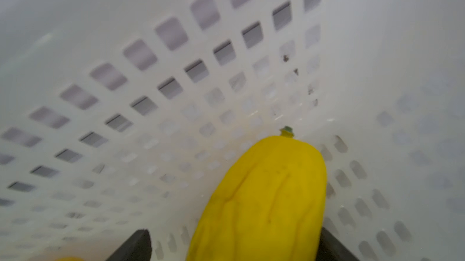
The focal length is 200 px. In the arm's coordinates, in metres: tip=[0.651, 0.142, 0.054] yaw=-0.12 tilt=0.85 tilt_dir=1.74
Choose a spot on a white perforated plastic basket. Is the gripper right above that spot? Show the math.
White perforated plastic basket: at (129, 67)
Where the gripper would land: (226, 238)
Offset right in the picture: about -0.011 m
Offset up in the picture: about 0.052 m
Picture right, in the arm's axes = (cos(yaw), sin(yaw)) = (cos(-0.12), sin(-0.12)) = (0.993, -0.120)
Picture up, in the arm's axes = (-sin(yaw), cos(yaw)) = (0.120, 0.993)
Move = offset right * picture right + offset up * picture up = -0.011 * (0.993, -0.120) + 0.052 * (0.120, 0.993) = (-0.005, 0.053) m
Target = tip + move = (0.651, 0.142) + (-0.005, 0.053) = (0.646, 0.195) m
Length of the move = sqrt((-0.005)^2 + 0.053^2) = 0.053 m
Lined up (within 0.02 m)? 0.053 >= 0.02, so no
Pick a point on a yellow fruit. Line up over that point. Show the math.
Yellow fruit: at (254, 242)
Where the gripper would land: (226, 238)
Offset right in the picture: about 0.018 m
Offset up in the picture: about 0.002 m
Picture right, in the arm's axes = (cos(yaw), sin(yaw)) = (cos(-0.12), sin(-0.12)) = (0.993, -0.120)
Picture up, in the arm's axes = (-sin(yaw), cos(yaw)) = (0.120, 0.993)
Move = offset right * picture right + offset up * picture up = 0.018 * (0.993, -0.120) + 0.002 * (0.120, 0.993) = (0.018, 0.000) m
Target = tip + move = (0.651, 0.142) + (0.018, 0.000) = (0.669, 0.142) m
Length of the move = sqrt(0.018^2 + 0.000^2) = 0.018 m
Lined up to begin with (within 0.02 m)? 0.018 < 0.02, so yes
